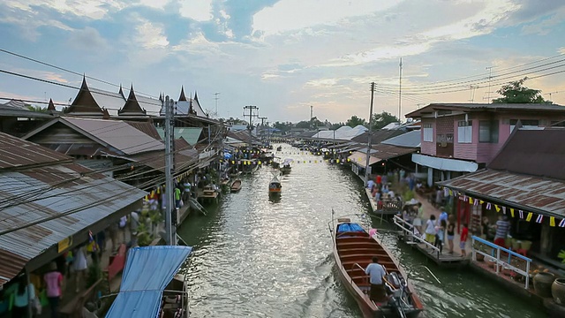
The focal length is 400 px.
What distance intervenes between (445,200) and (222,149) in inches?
831

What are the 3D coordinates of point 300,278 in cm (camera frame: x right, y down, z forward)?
(70, 461, 1552)

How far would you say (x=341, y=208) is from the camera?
28.0m

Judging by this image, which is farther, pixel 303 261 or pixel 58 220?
pixel 303 261

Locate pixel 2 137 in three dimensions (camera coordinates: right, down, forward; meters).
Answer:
(-10.13, -0.78, 14.56)

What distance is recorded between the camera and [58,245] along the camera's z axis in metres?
8.54

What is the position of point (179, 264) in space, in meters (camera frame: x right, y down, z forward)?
(-2.62, 2.69, 10.27)

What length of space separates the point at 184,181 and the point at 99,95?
70.1ft

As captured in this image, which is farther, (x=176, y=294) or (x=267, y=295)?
(x=267, y=295)

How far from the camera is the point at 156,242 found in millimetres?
16875

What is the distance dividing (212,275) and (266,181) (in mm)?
27218

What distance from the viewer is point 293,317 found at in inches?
492

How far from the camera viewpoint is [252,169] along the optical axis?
52.4 m

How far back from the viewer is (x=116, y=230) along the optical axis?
16.6 m

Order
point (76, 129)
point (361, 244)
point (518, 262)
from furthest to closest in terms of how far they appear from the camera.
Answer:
point (76, 129) > point (361, 244) > point (518, 262)

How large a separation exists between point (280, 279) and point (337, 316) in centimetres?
343

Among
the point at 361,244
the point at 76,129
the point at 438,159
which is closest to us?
the point at 361,244

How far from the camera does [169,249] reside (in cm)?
1086

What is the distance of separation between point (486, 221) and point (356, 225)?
5542 millimetres

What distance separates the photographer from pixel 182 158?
25750 mm

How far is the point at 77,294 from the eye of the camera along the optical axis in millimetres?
11320

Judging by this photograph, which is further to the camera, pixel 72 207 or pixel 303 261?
pixel 303 261

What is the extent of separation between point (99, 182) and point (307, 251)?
9.50m
